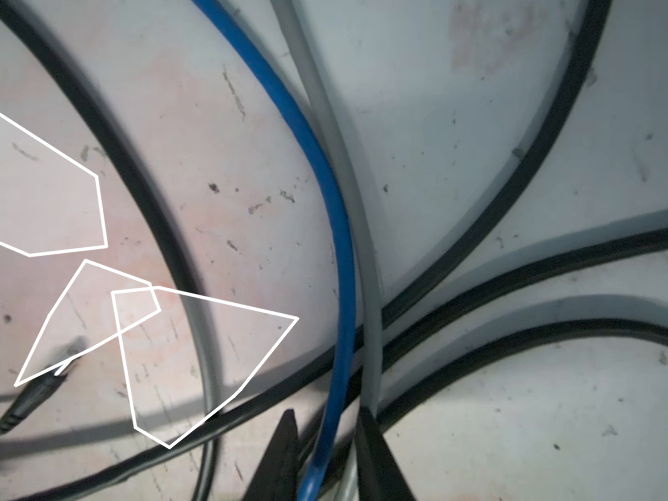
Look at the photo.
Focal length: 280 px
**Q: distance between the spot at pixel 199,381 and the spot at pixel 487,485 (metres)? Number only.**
0.122

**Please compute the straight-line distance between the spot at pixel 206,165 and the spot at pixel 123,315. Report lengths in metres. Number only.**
0.063

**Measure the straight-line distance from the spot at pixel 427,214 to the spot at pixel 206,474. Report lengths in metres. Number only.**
0.127

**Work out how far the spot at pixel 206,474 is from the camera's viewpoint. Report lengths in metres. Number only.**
0.107

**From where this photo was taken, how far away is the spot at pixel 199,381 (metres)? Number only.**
0.107

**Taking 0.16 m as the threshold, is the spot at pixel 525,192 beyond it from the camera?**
No

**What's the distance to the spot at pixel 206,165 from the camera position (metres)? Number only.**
0.101

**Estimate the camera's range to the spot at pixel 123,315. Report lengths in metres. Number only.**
0.104

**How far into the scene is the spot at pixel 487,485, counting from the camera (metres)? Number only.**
0.112

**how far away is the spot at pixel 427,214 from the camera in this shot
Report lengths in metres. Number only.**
0.103

